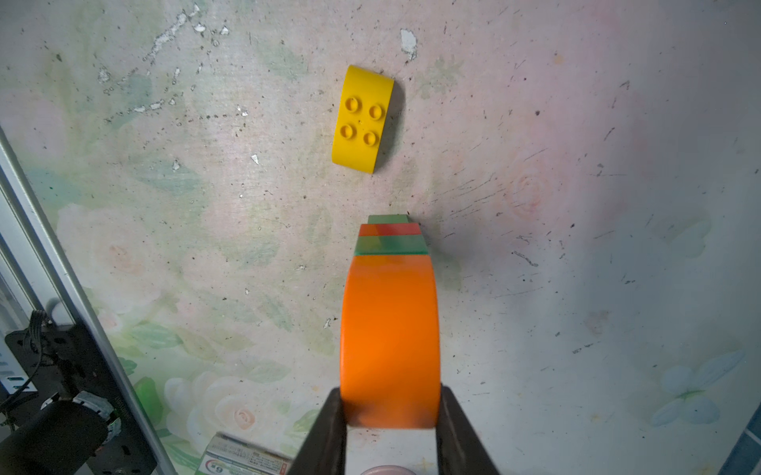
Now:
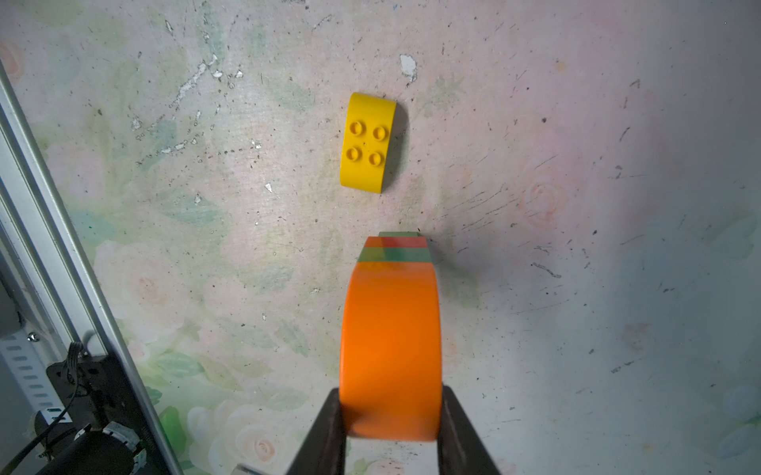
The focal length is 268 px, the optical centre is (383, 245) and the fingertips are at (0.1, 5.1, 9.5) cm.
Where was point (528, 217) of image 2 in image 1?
[514, 208]
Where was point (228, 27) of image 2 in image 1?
out of view
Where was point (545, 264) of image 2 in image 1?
[524, 253]
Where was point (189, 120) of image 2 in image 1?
[166, 77]
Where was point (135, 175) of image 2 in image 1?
[104, 134]
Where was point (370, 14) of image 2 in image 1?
out of view
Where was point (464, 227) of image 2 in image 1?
[452, 213]
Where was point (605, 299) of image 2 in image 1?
[575, 287]
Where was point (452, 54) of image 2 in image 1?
[454, 34]
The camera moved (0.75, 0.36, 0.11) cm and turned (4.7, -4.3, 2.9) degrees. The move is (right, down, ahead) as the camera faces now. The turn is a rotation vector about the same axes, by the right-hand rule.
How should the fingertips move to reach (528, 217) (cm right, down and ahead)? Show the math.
Same point in image 1: (514, 208)
Lens distortion: small
Corrected for the turn = (514, 208) rotated by (-4.7, 4.3, -2.9) degrees = (537, 222)
Shift in x = 537 - 528 = 9 px, too small to triangulate
Depth ≈ 22.0 cm
Right of the camera ≈ 11.9 cm
Down from the camera ≈ -2.1 cm
Offset = (right, down, depth) - fingertips = (11.9, -2.1, 22.0) - (0.1, 5.1, 9.5) = (11.8, -7.2, 12.5) cm
Would the fingertips close on that exact spot? no
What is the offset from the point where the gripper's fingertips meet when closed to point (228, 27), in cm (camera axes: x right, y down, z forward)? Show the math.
Same point in image 1: out of view, so can't triangulate
Depth ≈ 19.1 cm
Right of the camera ≈ -11.1 cm
Down from the camera ≈ -14.5 cm
Offset = (right, down, depth) - fingertips = (-11.1, -14.5, 19.1) - (0.1, 5.1, 9.5) = (-11.2, -19.6, 9.6) cm
Would the fingertips close on that exact spot? no
